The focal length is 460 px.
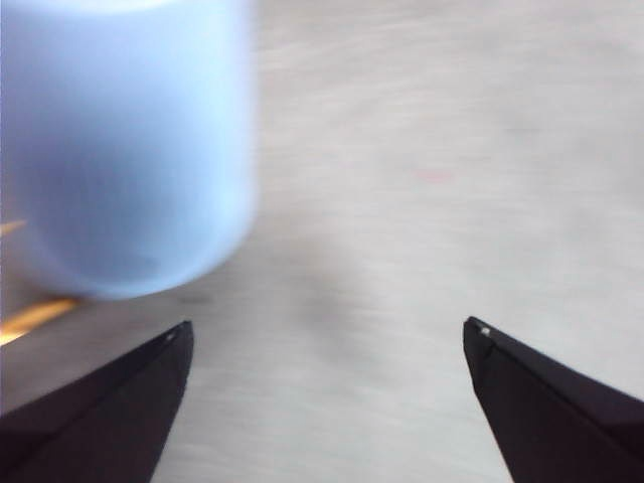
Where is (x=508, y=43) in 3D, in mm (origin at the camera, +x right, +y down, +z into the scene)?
(147, -163, 377)

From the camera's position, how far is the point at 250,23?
29.8cm

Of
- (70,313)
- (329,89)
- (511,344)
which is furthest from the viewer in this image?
(329,89)

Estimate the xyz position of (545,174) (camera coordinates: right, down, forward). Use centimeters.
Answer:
(15.6, -4.9, 33.2)

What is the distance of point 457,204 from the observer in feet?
0.970

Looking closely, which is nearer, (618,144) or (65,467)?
(65,467)

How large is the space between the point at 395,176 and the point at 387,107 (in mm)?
54

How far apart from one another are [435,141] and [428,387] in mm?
162

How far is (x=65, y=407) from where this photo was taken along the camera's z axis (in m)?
0.084

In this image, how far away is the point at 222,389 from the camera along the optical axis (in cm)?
21.0

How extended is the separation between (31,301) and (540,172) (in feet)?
1.050

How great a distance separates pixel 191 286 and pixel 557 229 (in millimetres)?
244

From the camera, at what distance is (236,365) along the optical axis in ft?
0.708

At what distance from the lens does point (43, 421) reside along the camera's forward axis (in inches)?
3.11

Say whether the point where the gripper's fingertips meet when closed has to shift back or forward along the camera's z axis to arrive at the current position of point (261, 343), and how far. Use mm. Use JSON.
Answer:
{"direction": "forward", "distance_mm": 90}

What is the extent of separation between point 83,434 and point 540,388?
0.088 meters

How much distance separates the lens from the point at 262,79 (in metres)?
0.285

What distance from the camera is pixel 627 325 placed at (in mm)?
305

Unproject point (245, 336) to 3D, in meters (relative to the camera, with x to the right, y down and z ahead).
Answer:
(-0.041, 0.046, 0.222)

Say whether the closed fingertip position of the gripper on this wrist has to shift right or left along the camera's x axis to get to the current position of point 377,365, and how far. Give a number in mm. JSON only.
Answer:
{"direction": "right", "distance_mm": 25}

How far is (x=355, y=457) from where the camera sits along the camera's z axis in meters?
0.218

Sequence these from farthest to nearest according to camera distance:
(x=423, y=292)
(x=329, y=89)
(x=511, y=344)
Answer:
(x=329, y=89) > (x=423, y=292) > (x=511, y=344)

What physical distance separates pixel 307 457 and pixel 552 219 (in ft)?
0.744

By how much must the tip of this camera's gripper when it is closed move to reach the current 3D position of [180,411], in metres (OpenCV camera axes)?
(-0.065, 0.047, 0.069)

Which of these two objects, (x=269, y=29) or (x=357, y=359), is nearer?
(x=357, y=359)

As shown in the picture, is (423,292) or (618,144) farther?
(618,144)

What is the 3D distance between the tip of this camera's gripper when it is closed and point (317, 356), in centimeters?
10.2
